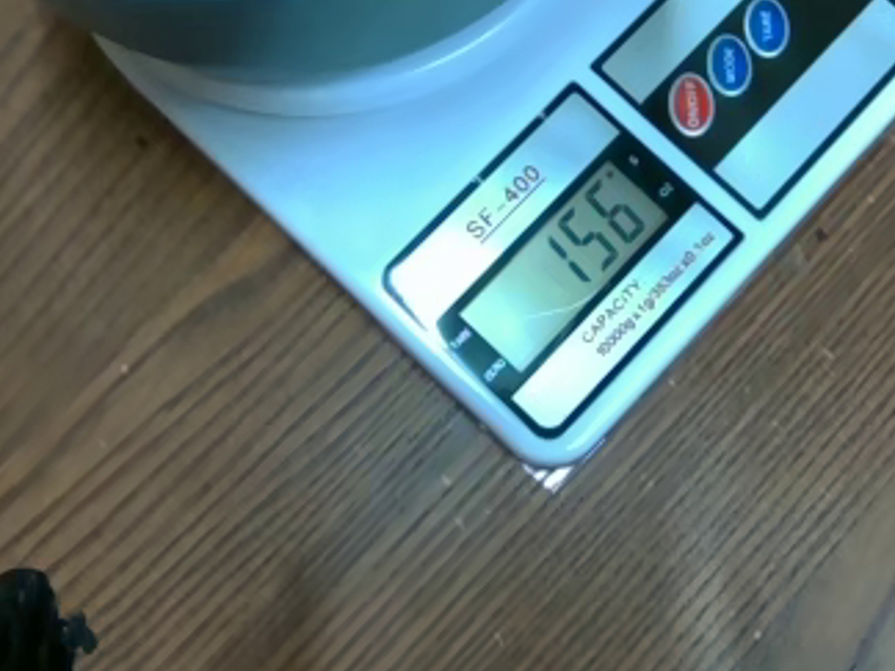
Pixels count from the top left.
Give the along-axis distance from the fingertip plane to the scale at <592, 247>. Approx. 12.6 cm
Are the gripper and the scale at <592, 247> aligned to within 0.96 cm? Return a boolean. False
